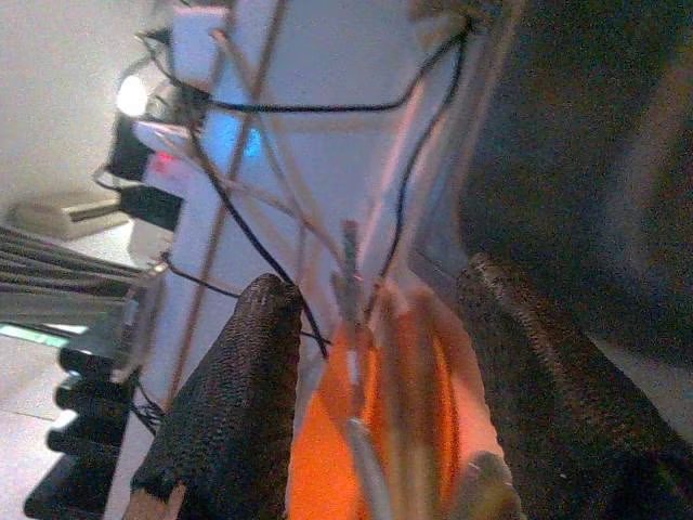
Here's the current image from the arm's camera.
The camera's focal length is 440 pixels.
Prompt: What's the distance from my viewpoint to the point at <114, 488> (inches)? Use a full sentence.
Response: Looking through the camera, the point at <114, 488> is about 21.0 inches away.

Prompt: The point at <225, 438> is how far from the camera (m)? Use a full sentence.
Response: The camera sees the point at <225, 438> at a depth of 0.060 meters.

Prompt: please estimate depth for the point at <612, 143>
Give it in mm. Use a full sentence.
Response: The depth of the point at <612, 143> is 392 millimeters.

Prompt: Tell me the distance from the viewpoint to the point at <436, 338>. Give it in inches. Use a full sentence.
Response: The depth of the point at <436, 338> is 12.1 inches.

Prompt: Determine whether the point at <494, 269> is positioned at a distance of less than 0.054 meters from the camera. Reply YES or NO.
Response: NO

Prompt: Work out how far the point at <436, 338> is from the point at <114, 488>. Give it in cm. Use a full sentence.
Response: A string stretched from the point at <436, 338> to the point at <114, 488> would measure 47.4 centimeters.

